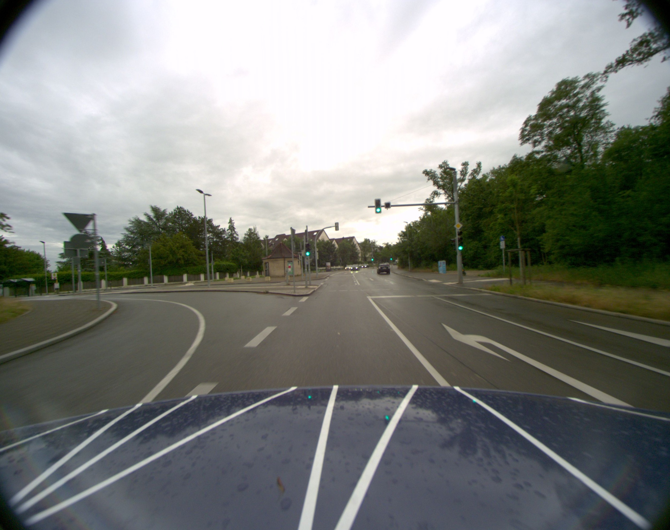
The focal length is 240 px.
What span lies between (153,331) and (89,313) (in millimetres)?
4965

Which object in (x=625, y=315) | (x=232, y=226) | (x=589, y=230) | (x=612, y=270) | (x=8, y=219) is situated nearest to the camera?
(x=625, y=315)

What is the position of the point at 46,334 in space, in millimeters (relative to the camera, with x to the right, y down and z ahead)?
(-7442, 1720, 6048)

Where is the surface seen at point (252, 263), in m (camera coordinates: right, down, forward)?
(-18.31, -0.83, 51.16)

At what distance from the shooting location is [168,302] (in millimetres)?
12564

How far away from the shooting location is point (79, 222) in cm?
890

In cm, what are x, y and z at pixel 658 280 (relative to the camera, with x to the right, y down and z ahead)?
(1290, 51, 943)

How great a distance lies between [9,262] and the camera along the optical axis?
3609 cm

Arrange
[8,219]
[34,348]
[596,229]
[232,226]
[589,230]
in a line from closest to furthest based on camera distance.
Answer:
[34,348]
[596,229]
[589,230]
[8,219]
[232,226]

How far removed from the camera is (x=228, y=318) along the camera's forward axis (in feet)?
26.5

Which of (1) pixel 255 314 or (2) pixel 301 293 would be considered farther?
(2) pixel 301 293

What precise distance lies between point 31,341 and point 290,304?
7075 millimetres

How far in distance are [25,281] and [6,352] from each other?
4952 cm

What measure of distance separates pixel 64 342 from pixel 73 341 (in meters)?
0.31

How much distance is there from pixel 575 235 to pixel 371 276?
1890 centimetres

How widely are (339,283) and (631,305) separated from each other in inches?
690

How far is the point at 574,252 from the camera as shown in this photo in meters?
14.3

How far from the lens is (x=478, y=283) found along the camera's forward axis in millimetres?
15921

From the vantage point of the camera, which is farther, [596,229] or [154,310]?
[596,229]

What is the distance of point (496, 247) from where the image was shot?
2715 centimetres

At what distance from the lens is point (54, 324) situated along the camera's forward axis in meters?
7.29

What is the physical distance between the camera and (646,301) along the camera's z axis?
617cm
